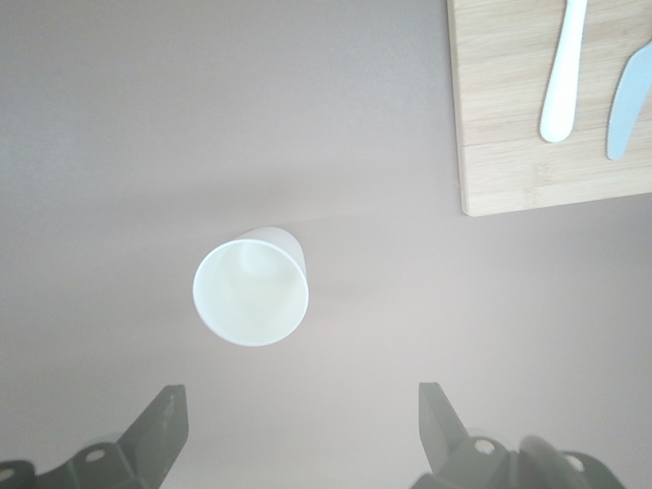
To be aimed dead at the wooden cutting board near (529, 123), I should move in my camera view up.
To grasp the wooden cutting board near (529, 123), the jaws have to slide right.
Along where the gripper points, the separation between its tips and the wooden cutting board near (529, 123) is 14.1cm.
